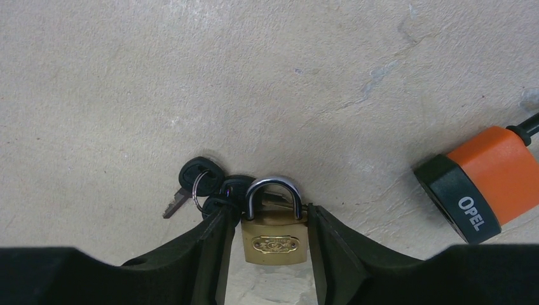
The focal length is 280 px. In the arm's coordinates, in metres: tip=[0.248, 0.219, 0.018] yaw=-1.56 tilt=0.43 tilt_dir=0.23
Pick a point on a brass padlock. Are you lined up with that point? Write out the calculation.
Brass padlock: at (274, 231)
Spot straight below the gripper: (272, 198)
Gap right in the picture ≈ 0.003 m
Gap up in the picture ≈ -0.015 m
Picture right, in the arm's axes = (cos(yaw), sin(yaw)) = (cos(-1.56), sin(-1.56)) = (0.011, -1.000)
Picture up, in the arm's axes = (-sin(yaw), cos(yaw)) = (1.000, 0.011)
Move = gap right × picture right + gap up × picture up = 0.003 × (0.011, -1.000) + (-0.015) × (1.000, 0.011) = (-0.015, -0.003) m
Goal = tip + move = (0.248, 0.219) + (-0.015, -0.003) = (0.233, 0.216) m
Distance to move = √((-0.015)² + (-0.003)²) = 0.015 m
Lined up (within 0.02 m)? 0.015 < 0.02, so yes
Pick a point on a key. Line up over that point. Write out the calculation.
Key: at (197, 165)
Spot straight below the gripper: (272, 198)
Gap right in the picture ≈ -0.040 m
Gap up in the picture ≈ 0.019 m
Picture right, in the arm's axes = (cos(yaw), sin(yaw)) = (cos(-1.56), sin(-1.56)) = (0.011, -1.000)
Picture up, in the arm's axes = (-sin(yaw), cos(yaw)) = (1.000, 0.011)
Move = gap right × picture right + gap up × picture up = -0.040 × (0.011, -1.000) + 0.019 × (1.000, 0.011) = (0.019, 0.040) m
Goal = tip + move = (0.248, 0.219) + (0.019, 0.040) = (0.267, 0.259) m
Distance to move = √(0.019² + 0.040²) = 0.044 m
Already lined up (within 0.02 m)? 0.044 ≥ 0.02, so no
